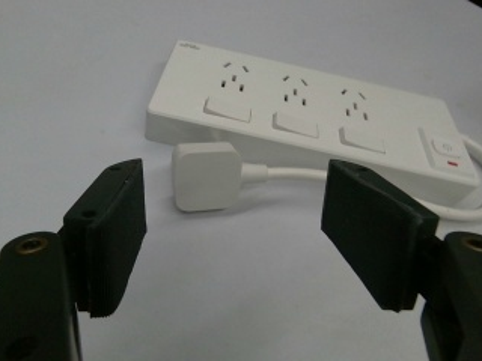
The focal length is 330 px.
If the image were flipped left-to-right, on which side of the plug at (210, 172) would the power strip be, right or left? Left
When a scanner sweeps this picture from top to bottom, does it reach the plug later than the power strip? Yes
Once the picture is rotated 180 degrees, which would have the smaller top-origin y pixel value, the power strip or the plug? The plug
